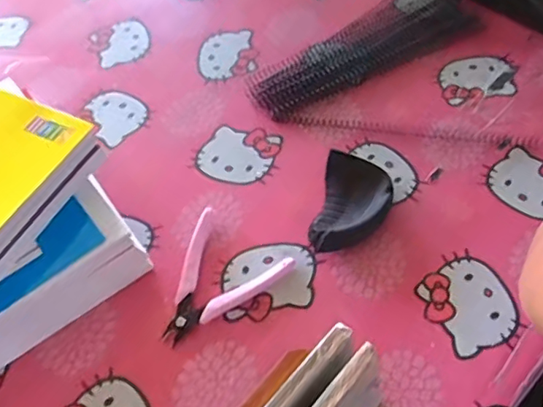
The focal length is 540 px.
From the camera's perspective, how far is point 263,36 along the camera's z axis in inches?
25.80

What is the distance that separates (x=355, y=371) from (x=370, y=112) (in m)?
0.32

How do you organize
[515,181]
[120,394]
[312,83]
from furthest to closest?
[312,83], [515,181], [120,394]

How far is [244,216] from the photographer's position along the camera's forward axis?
0.52 meters

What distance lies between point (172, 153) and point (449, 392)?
0.35 m

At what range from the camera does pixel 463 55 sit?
23.33 inches

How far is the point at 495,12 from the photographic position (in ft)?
2.02

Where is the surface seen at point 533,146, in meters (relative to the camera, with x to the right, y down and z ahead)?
(0.258, -0.056, 0.509)

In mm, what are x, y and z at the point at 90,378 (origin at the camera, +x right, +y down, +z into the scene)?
(-144, 142, 461)

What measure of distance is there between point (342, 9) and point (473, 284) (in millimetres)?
399

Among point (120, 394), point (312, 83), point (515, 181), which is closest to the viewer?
point (120, 394)

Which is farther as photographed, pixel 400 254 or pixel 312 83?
pixel 312 83

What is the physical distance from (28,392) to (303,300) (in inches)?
9.14

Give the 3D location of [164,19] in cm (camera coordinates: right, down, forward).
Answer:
(-13.5, -23.6, 70.9)

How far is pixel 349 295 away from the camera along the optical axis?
18.39 inches

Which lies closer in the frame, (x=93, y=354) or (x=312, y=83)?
(x=93, y=354)

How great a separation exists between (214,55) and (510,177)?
36.5cm

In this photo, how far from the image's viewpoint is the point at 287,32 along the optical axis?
65.2 cm

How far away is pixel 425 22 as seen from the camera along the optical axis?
0.62m

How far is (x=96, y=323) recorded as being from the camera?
48.7 centimetres

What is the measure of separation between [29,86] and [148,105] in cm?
14.6

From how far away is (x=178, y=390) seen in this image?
445 mm
